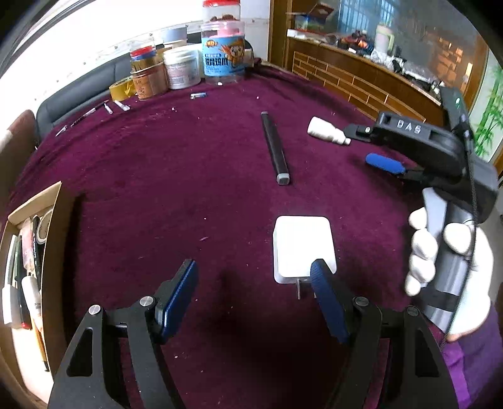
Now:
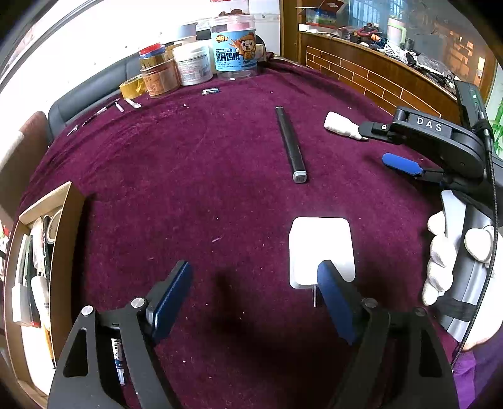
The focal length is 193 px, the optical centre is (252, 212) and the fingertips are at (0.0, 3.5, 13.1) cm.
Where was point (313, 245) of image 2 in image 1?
[297, 242]
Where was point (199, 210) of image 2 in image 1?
[188, 211]
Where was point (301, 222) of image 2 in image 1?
[284, 221]
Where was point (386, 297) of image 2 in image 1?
[367, 290]
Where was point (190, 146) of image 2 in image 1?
[179, 149]
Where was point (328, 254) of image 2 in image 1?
[312, 251]
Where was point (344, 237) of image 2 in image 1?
[325, 235]
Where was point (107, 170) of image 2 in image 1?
[96, 170]
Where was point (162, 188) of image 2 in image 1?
[152, 189]
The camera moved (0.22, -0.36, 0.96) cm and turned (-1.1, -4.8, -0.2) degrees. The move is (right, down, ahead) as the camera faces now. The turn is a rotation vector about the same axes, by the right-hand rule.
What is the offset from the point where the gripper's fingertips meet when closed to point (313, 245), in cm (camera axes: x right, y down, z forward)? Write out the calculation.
Match in image 1: (297, 242)
Lens distortion: small
With the camera's turn undone = (297, 242) rotated by (1.1, 4.8, 0.2) degrees = (314, 239)
Disparity in y = 239 - 245 = -6 px, too small to triangulate
Estimated depth: about 13.0 cm
Right of the camera: about 4.3 cm
Down from the camera: about 2.3 cm
Offset = (right, down, depth) - fingertips = (4.3, 2.3, 13.0) - (0.0, 3.5, 13.1) = (4.3, -1.2, -0.1) cm
Would closing now pinch that exact spot? maybe
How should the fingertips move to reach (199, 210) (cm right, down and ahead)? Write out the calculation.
Match in image 1: (188, 211)
Lens distortion: small
With the camera's turn undone = (188, 211) rotated by (1.1, 4.8, 0.2) degrees = (205, 207)
Disparity in x = 205 - 199 = 6 px, too small to triangulate
Estimated depth: about 17.6 cm
Right of the camera = (x - centre x) * depth / focal length = (199 - 252) * 17.6 / 193 = -4.8 cm
Down from the camera = (y - centre y) * depth / focal length = (210 - 212) * 17.6 / 193 = -0.2 cm
Offset = (right, down, depth) - fingertips = (-4.8, -0.2, 17.6) - (0.0, 3.5, 13.1) = (-4.8, -3.7, 4.5) cm
Would closing now pinch that exact spot? no
